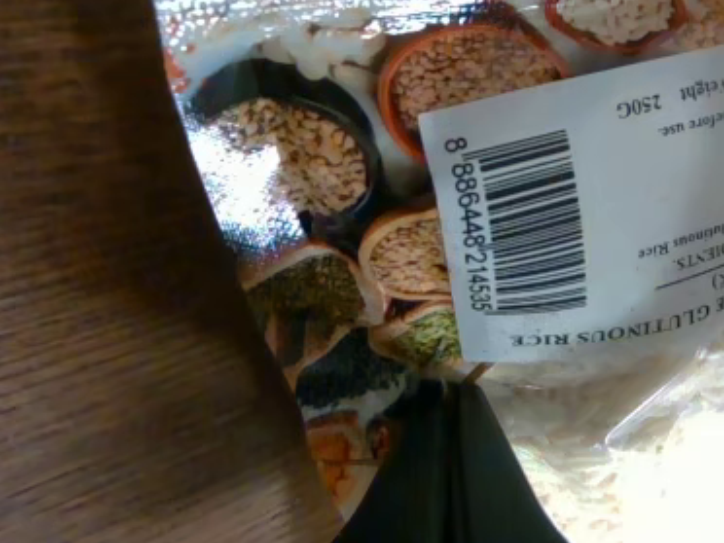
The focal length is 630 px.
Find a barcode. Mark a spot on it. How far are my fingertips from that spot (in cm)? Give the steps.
Where the fingertips would meet: pixel (447, 419), depth ≈ 9.5 cm
Barcode: pixel (536, 246), depth ≈ 8.3 cm
Ahead = object depth − fingertip depth = 8.3 − 9.5 = -1.2 cm
Right of the fingertips ≈ 1.2 cm
Down from the fingertips ≈ -2.7 cm
Distance = √(ahead² + right² + down²) = √((-1.2)² + 1.2² + (-2.7)²) = 3.2 cm
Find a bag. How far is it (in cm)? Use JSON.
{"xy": [388, 16], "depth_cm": 7.3}
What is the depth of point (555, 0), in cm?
7.8
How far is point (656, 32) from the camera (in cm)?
8.3
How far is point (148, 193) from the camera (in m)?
0.07
